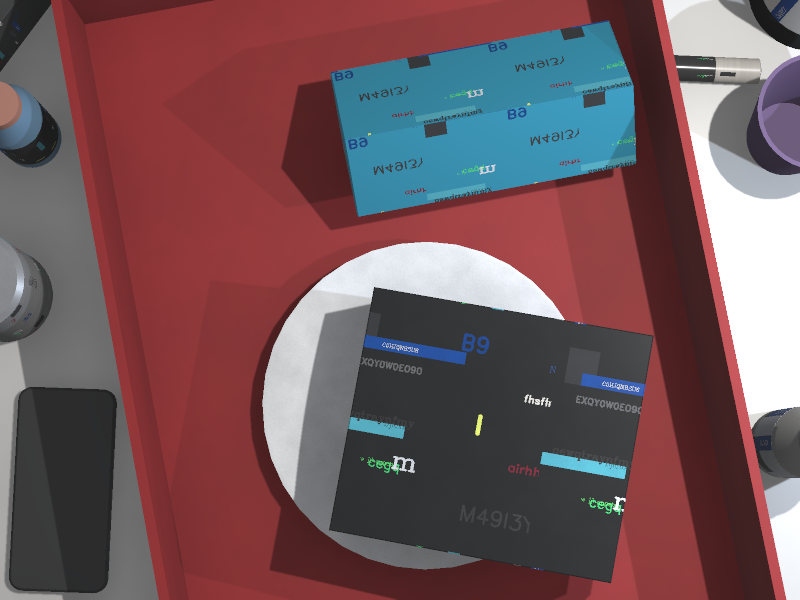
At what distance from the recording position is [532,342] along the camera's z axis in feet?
4.278

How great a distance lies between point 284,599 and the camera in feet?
4.571

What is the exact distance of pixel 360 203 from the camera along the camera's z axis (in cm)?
136.1

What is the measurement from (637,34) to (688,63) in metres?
0.046

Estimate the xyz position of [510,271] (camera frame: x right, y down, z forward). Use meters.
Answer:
(0.078, -0.020, 1.394)

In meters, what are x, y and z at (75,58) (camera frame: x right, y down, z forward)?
(-0.219, -0.163, 1.328)

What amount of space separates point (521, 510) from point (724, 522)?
0.612ft

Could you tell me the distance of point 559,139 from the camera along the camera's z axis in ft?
4.423

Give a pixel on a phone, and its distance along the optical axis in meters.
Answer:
(63, 490), 1.393 meters

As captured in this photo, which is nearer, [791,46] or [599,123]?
[599,123]

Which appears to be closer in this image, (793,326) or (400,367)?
(400,367)

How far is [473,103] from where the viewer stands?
4.364ft

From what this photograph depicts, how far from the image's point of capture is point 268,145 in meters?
1.421

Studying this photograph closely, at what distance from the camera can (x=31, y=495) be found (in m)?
1.392

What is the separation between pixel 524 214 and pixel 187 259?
244 mm

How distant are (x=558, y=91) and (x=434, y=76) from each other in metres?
0.088

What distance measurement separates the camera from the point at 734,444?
132.3 centimetres

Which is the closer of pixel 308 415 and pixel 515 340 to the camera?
pixel 515 340

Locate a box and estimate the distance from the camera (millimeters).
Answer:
(492, 434), 1300 millimeters
